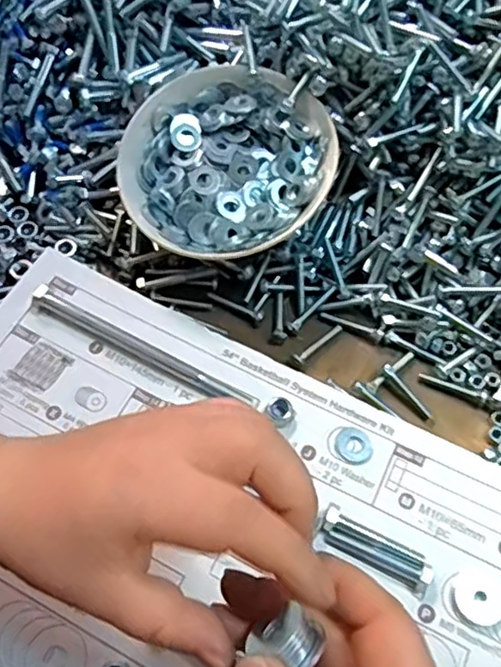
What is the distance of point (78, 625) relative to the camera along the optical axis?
1.040ft

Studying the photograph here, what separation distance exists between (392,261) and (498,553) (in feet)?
0.611

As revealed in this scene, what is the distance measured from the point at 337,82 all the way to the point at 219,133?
0.275ft

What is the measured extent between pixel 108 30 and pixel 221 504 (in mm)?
388

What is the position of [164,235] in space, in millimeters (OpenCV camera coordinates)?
(-54, -62, 391)

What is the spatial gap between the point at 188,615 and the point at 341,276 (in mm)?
267

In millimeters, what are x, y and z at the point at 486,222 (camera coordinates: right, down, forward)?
(150, -71, 397)

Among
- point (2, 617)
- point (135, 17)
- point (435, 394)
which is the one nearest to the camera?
point (2, 617)

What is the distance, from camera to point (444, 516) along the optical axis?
347 mm

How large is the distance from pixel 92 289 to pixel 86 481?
23.0 cm

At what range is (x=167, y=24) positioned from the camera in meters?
0.447

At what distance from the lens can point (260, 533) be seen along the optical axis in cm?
18.6

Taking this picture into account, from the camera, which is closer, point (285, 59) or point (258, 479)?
point (258, 479)

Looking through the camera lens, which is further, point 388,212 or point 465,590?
point 388,212

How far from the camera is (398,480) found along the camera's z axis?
356 millimetres

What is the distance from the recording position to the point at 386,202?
417 millimetres

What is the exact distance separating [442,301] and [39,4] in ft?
1.183

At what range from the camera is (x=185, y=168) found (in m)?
0.410

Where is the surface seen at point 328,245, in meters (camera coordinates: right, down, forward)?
(0.053, -0.059, 0.420)

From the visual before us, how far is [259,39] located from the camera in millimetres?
415

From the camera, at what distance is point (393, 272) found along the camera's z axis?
1.367ft

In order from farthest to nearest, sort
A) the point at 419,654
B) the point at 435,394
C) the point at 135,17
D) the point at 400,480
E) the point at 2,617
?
the point at 135,17 > the point at 435,394 > the point at 400,480 > the point at 2,617 > the point at 419,654

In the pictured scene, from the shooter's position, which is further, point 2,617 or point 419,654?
point 2,617
